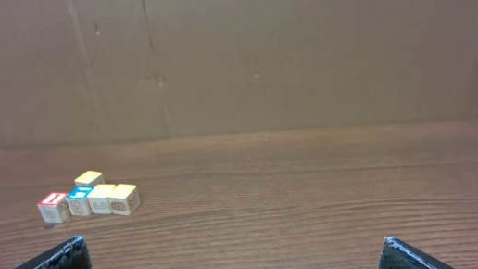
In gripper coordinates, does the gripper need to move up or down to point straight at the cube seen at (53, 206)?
down
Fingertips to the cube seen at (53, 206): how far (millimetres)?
397 millimeters
